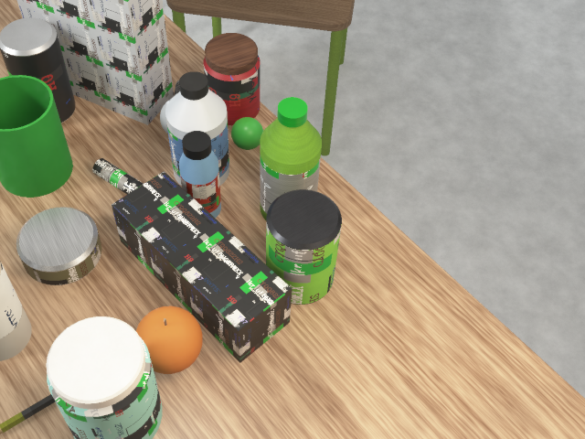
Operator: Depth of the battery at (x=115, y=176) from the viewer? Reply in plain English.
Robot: Depth: 34.5 inches.
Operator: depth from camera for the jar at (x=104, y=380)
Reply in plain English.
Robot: Estimated at 24.0 inches.
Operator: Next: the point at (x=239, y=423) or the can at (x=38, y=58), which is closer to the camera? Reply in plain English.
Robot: the point at (x=239, y=423)
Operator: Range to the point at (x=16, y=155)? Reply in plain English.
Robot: About 32.3 inches from the camera.
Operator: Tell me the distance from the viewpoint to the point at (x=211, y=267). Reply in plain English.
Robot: It's about 29.4 inches away.
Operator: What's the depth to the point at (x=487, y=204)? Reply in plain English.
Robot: The point at (x=487, y=204) sits about 79.3 inches away.
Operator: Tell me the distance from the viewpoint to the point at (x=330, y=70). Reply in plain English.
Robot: Approximately 72.9 inches.
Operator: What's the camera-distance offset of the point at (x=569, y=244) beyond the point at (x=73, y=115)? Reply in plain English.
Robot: About 38.8 inches further away.
